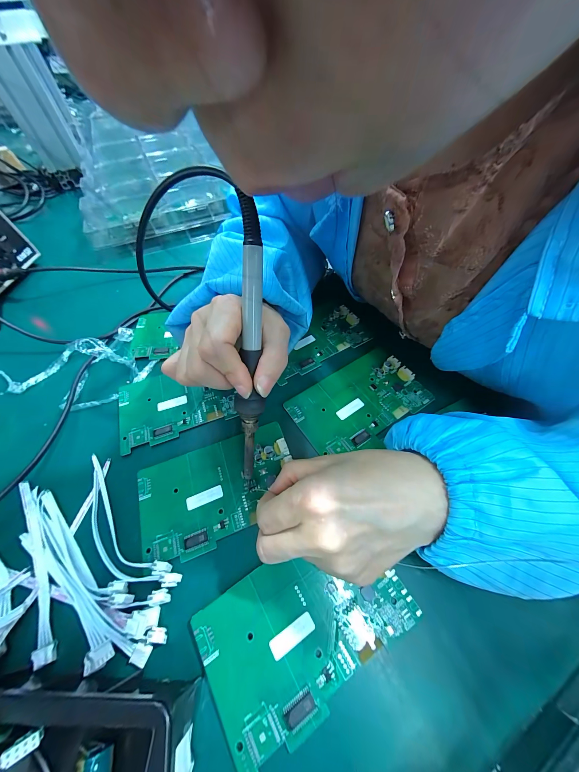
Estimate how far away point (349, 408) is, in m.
0.257
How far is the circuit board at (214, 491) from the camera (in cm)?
21.8
